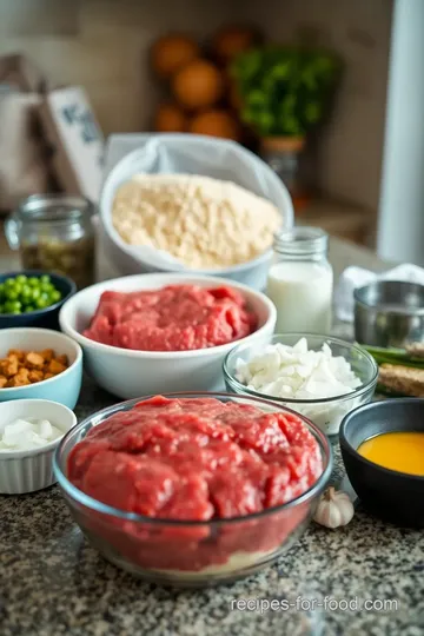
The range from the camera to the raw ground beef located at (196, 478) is 87.0 cm.
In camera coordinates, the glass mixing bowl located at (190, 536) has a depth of 83.8 cm.
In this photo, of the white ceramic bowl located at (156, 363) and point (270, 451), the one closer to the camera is point (270, 451).
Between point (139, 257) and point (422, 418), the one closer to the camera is point (422, 418).
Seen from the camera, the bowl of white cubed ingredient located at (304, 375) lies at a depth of 105.3 cm.
